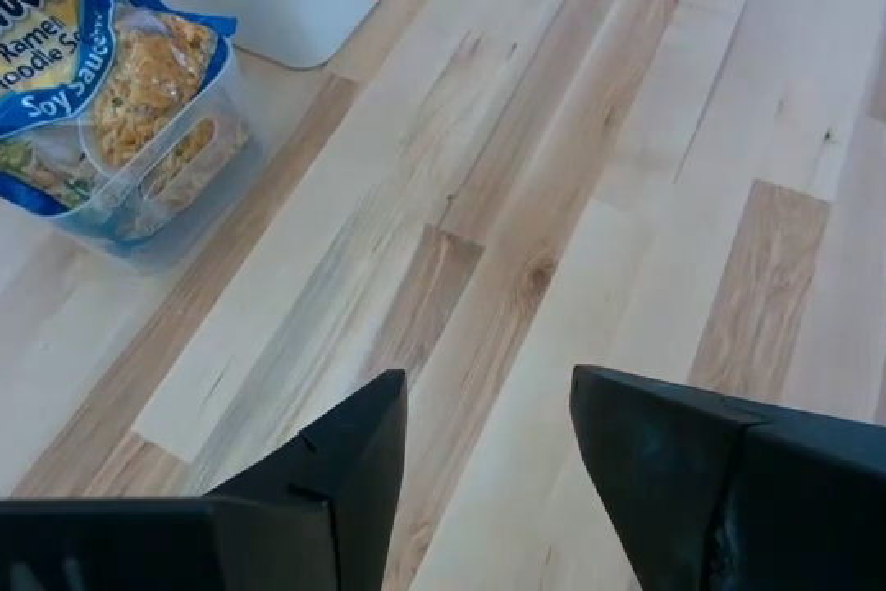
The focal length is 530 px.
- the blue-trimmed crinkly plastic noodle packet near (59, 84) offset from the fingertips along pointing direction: 15.7 centimetres
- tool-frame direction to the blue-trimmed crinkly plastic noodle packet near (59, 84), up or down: up
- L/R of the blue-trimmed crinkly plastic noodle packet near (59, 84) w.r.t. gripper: left
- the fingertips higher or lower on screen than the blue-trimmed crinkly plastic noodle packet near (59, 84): lower
